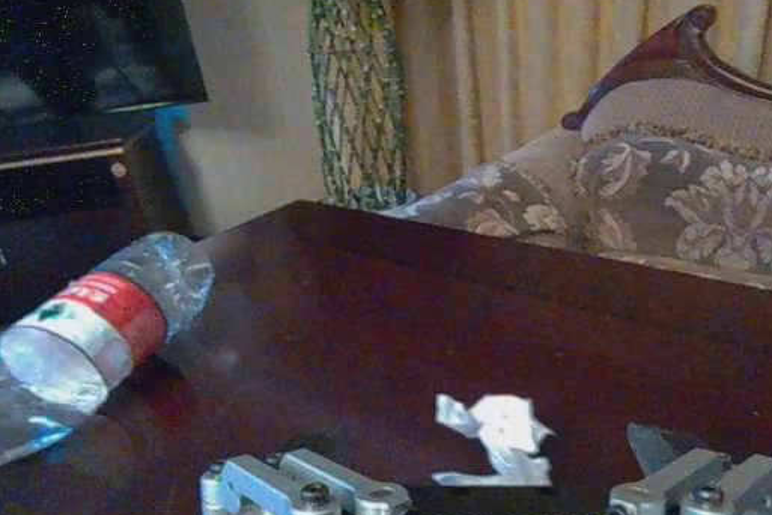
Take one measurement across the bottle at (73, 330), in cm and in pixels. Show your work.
True span ≈ 6.2 cm
Opposite edges: (52, 299), (114, 388)
Span in pixels = √((114 - 52)² + (388 - 299)²) = 108 px
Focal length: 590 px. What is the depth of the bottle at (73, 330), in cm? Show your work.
Distance from the camera = focal length · true span / span in pixels = 590 · 6.2 / 108 = 33.9 cm
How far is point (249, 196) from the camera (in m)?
2.565
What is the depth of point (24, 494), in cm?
28.7
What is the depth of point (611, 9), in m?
1.960
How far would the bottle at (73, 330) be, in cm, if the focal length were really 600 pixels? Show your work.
Distance from the camera = focal length · true span / span in pixels = 600 · 6.2 / 108 = 34.4 cm
